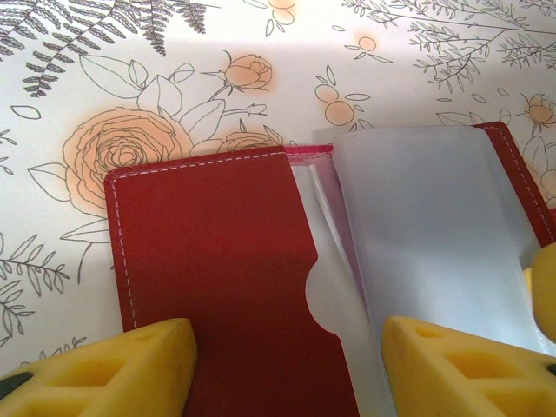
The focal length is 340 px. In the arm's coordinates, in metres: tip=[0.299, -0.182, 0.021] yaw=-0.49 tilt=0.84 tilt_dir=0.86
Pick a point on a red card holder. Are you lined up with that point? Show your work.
Red card holder: at (213, 247)
Where the gripper would land if lowered vertically: (282, 333)
Offset right in the picture: about -0.022 m
Offset up in the picture: about 0.024 m
Picture right, in the arm's axes = (cos(yaw), sin(yaw)) = (cos(-0.49), sin(-0.49)) = (0.882, -0.471)
Picture up, in the arm's axes = (-sin(yaw), cos(yaw)) = (0.471, 0.882)
Move = offset right * picture right + offset up * picture up = -0.022 * (0.882, -0.471) + 0.024 * (0.471, 0.882) = (-0.008, 0.032) m
Target = tip + move = (0.299, -0.182) + (-0.008, 0.032) = (0.291, -0.150) m
Distance to move = sqrt((-0.008)^2 + 0.032^2) = 0.033 m
Lined up (within 0.02 m)? 0.033 >= 0.02, so no
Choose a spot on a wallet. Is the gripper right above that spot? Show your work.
Wallet: at (435, 213)
Where the gripper would land if lowered vertically: (282, 333)
Offset right in the picture: about 0.052 m
Offset up in the picture: about 0.038 m
Picture right, in the arm's axes = (cos(yaw), sin(yaw)) = (cos(-0.49), sin(-0.49)) = (0.882, -0.471)
Picture up, in the arm's axes = (-sin(yaw), cos(yaw)) = (0.471, 0.882)
Move = offset right * picture right + offset up * picture up = 0.052 * (0.882, -0.471) + 0.038 * (0.471, 0.882) = (0.064, 0.009) m
Target = tip + move = (0.299, -0.182) + (0.064, 0.009) = (0.363, -0.173) m
Distance to move = sqrt(0.064^2 + 0.009^2) = 0.065 m
Lined up (within 0.02 m)? 0.065 >= 0.02, so no
